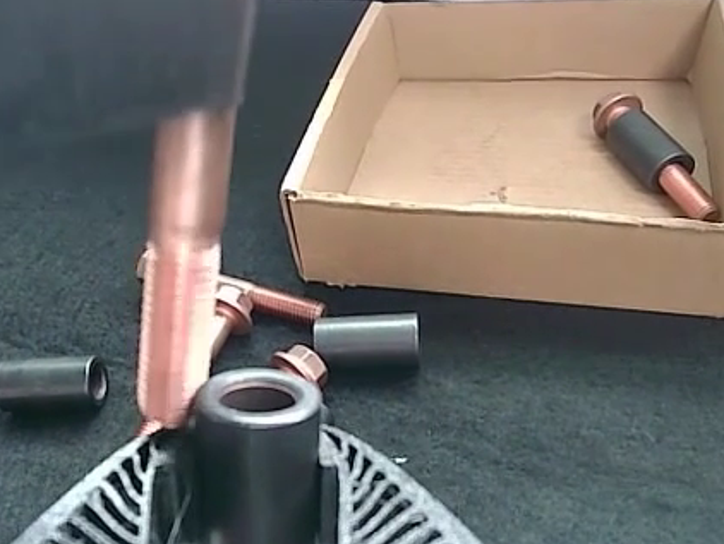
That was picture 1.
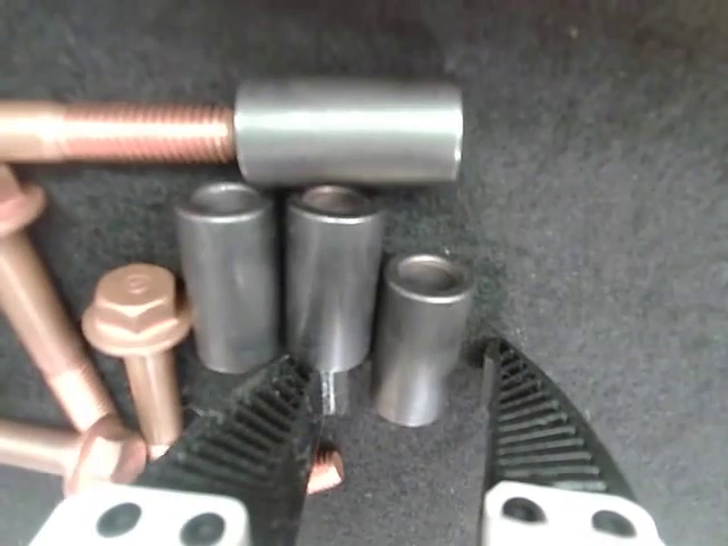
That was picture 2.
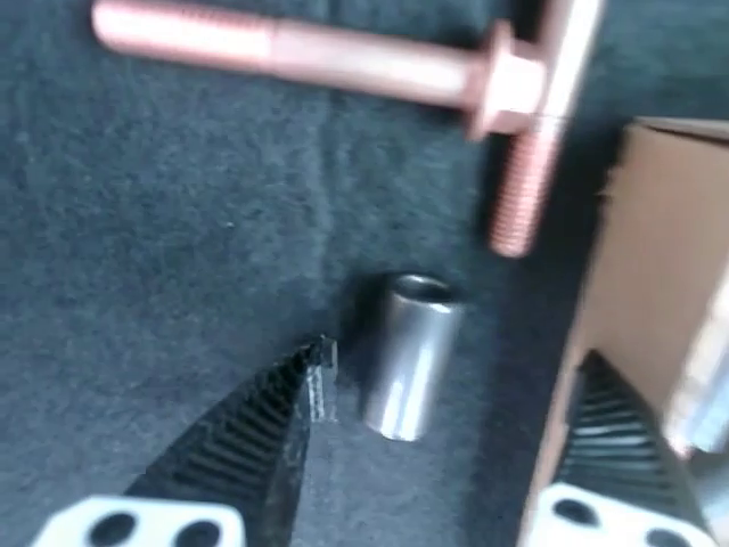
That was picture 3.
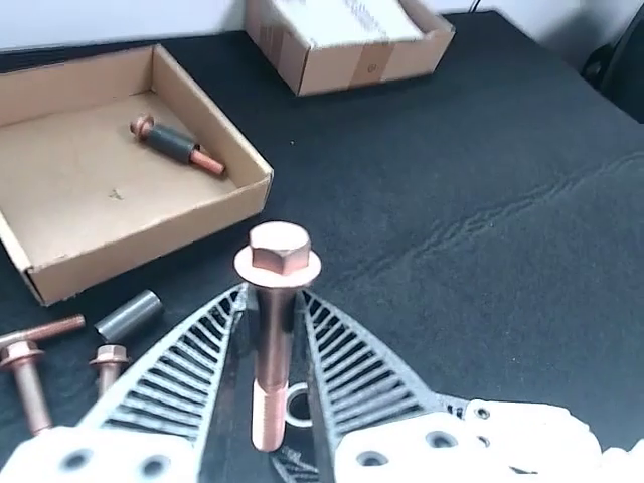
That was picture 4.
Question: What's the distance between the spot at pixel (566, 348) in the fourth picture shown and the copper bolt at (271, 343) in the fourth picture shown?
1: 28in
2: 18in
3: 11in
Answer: 3

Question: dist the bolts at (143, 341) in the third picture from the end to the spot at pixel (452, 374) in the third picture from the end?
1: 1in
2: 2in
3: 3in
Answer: 3

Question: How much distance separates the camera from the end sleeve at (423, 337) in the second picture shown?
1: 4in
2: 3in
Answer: 1

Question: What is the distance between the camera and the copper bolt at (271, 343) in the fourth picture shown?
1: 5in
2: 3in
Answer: 1

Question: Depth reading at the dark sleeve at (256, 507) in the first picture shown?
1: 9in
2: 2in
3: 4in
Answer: 3

